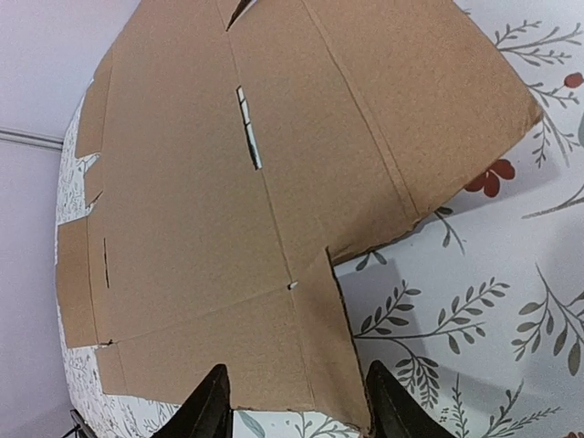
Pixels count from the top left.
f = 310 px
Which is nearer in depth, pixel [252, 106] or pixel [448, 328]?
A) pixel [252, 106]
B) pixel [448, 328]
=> B
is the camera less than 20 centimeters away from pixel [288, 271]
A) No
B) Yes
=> B
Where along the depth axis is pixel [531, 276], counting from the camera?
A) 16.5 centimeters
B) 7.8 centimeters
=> B
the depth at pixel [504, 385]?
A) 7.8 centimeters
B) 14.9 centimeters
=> A
